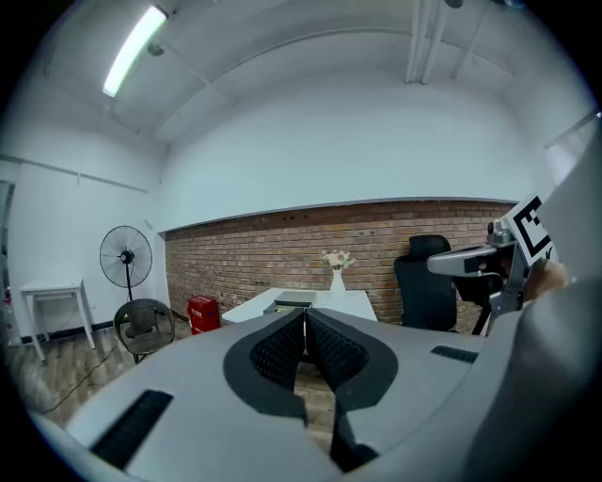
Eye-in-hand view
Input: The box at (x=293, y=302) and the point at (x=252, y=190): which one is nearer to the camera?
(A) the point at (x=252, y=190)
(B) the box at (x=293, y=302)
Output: B
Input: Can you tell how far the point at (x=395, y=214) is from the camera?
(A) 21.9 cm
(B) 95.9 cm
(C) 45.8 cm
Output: B
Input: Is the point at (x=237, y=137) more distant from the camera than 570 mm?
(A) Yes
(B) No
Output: A
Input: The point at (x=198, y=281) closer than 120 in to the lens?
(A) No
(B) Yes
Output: B
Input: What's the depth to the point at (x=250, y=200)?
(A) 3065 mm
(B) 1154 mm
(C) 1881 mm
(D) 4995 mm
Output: B
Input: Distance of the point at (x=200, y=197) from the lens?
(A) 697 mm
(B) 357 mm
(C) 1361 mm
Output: C
